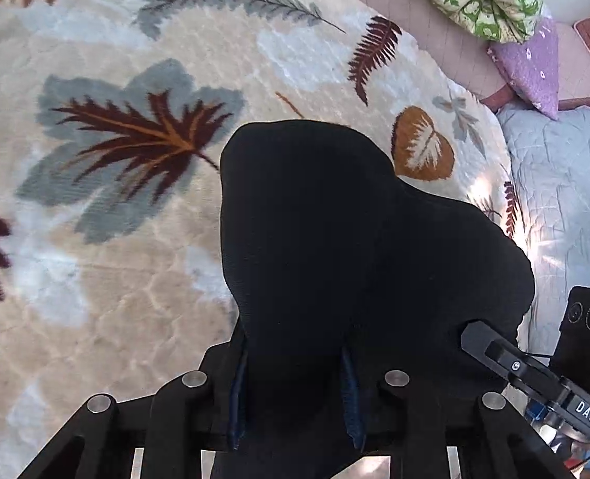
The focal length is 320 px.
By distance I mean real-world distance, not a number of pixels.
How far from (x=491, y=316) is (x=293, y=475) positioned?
0.15m

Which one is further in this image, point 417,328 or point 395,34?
point 395,34

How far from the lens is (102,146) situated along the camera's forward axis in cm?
17.3

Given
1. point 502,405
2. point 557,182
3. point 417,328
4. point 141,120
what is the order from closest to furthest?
point 502,405
point 417,328
point 141,120
point 557,182

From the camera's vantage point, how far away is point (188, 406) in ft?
0.22

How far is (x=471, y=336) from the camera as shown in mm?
166

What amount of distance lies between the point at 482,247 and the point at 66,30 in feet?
1.07

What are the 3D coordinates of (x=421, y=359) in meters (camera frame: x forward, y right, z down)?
(0.157, 0.069, 0.065)

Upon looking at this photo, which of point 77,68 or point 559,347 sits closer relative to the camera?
point 77,68

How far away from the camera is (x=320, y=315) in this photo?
0.333 ft

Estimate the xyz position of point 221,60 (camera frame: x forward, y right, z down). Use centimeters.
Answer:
(23.6, -6.1, -14.9)

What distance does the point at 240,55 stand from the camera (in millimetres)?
248

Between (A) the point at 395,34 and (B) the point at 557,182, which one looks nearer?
(A) the point at 395,34

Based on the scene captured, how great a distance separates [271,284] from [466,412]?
0.233ft

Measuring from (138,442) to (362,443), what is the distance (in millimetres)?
57

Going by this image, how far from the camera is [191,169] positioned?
0.21 meters

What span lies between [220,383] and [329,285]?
0.154 ft

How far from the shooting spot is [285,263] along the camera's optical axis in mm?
105

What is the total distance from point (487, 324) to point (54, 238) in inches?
10.26

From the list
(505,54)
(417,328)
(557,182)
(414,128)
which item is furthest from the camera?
(557,182)

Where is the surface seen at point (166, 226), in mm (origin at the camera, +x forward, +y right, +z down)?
(191, -81, -8)

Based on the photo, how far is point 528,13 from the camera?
0.859ft

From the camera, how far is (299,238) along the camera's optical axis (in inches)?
4.21
